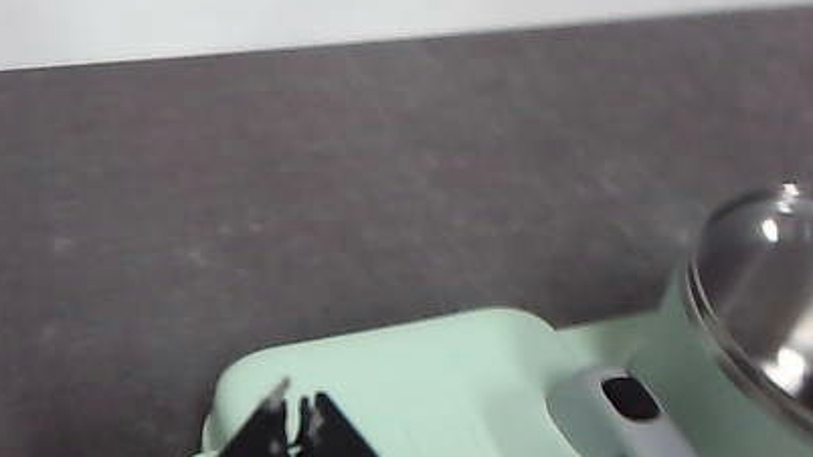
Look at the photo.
### Sideways and up-down adjustment to point the claw at the flat cover seen at <443, 427>, in inches?
2.3 inches to the right, then 5.7 inches down

